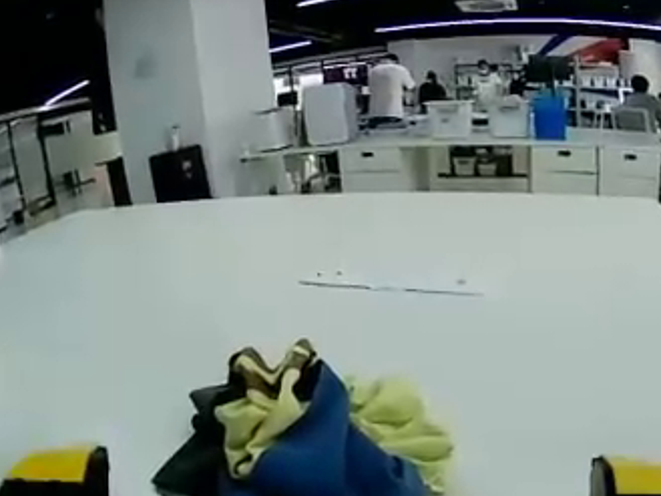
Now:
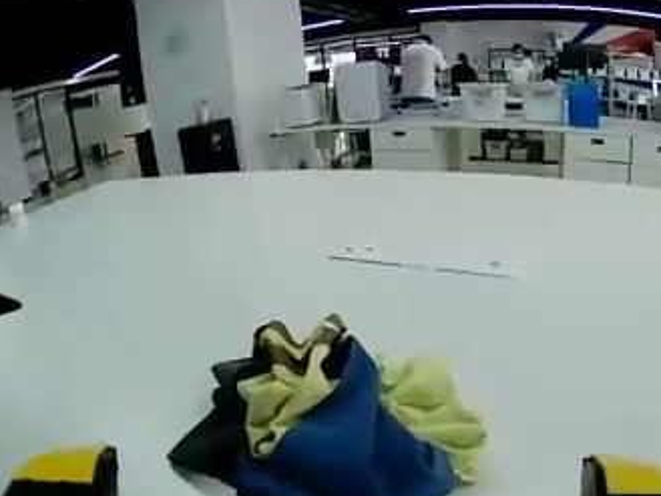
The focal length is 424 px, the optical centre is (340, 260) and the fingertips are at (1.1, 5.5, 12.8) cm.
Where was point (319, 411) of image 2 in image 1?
[292, 432]
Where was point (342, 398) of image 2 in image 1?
[313, 419]
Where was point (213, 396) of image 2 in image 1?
[193, 422]
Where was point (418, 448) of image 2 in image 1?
[388, 463]
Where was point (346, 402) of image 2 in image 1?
[317, 423]
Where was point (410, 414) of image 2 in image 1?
[380, 431]
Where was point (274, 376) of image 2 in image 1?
[249, 401]
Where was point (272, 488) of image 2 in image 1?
out of view
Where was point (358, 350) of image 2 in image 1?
[327, 373]
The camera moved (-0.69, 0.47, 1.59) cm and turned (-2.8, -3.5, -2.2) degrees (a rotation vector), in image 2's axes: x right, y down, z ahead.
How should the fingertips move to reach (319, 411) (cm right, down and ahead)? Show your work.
Same point in image 1: (292, 432)
Lens distortion: small
Corrected for the turn = (292, 432) rotated by (2.8, 3.5, 2.2) degrees = (313, 406)
Disparity in x = 313 − 319 = -6 px, too small to triangulate
Estimated depth ≈ 28.6 cm
Right of the camera ≈ -1.5 cm
Down from the camera ≈ 10.7 cm
From the fingertips = (right, down, depth) − fingertips = (-1.5, 10.7, 28.6) − (1.1, 5.5, 12.8) = (-2.6, 5.2, 15.8) cm
Is that point where the fingertips would close? no
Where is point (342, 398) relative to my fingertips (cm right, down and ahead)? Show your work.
Same point in image 1: (313, 419)
Lens distortion: small
Corrected for the turn = (313, 419) rotated by (2.8, 3.5, 2.2) degrees = (334, 395)
Disparity in x = 334 − 342 = -8 px, too small to triangulate
Estimated depth ≈ 29.2 cm
Right of the camera ≈ 0.1 cm
Down from the camera ≈ 9.9 cm
From the fingertips = (right, down, depth) − fingertips = (0.1, 9.9, 29.2) − (1.1, 5.5, 12.8) = (-1.0, 4.4, 16.4) cm
Is that point where the fingertips would close? no
